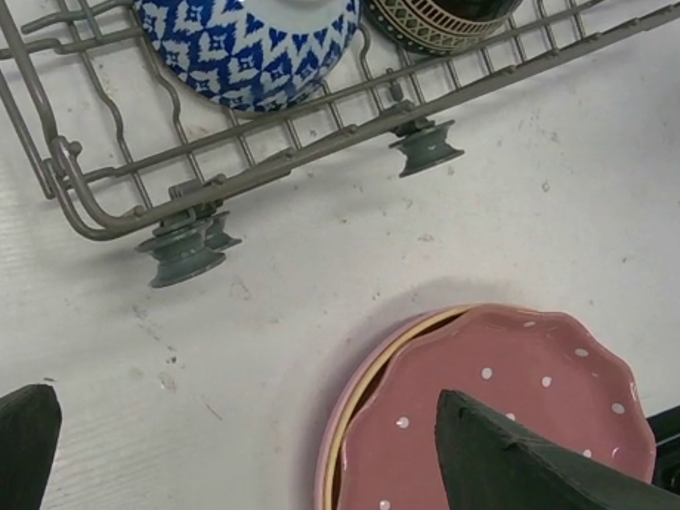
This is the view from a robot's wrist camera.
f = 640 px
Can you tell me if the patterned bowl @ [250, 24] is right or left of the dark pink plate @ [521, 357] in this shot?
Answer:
left
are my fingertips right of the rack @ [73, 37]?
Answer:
yes
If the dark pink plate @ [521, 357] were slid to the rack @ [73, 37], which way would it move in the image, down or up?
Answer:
up
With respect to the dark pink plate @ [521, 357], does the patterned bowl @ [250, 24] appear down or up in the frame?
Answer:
up
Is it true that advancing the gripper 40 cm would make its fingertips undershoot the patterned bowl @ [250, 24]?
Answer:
no
